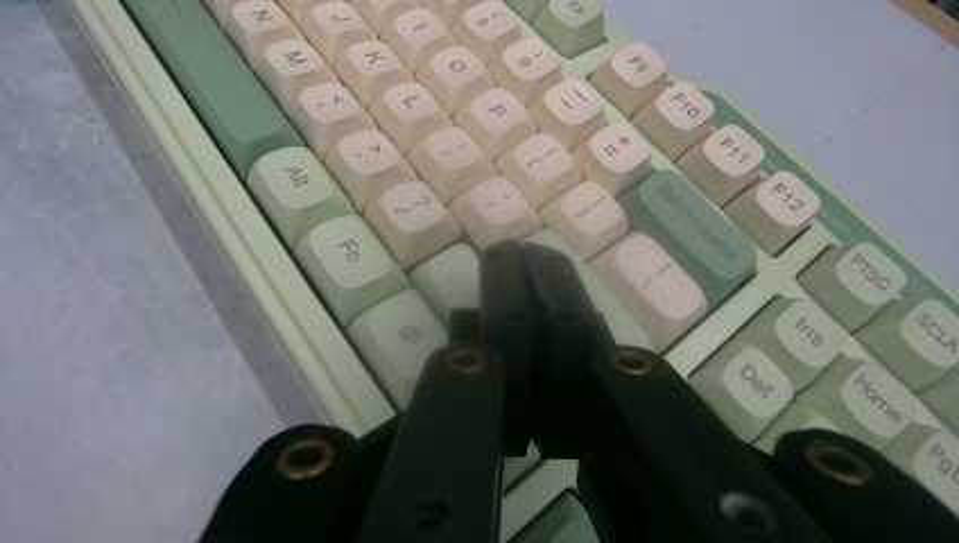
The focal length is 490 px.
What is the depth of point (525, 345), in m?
0.077
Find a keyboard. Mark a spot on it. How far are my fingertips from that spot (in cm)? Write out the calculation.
Where the fingertips would meet: pixel (517, 300), depth ≈ 11.2 cm
Keyboard: pixel (430, 102), depth ≈ 13.3 cm
Forward = object depth - fingertip depth = 13.3 - 11.2 = 2.1 cm
Right of the fingertips ≈ -2.2 cm
Down from the fingertips ≈ -5.2 cm
Distance = √(forward² + right² + down²) = √(2.1² + (-2.2)² + (-5.2)²) = 6.0 cm
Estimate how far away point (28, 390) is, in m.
0.108
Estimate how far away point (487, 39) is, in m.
0.145
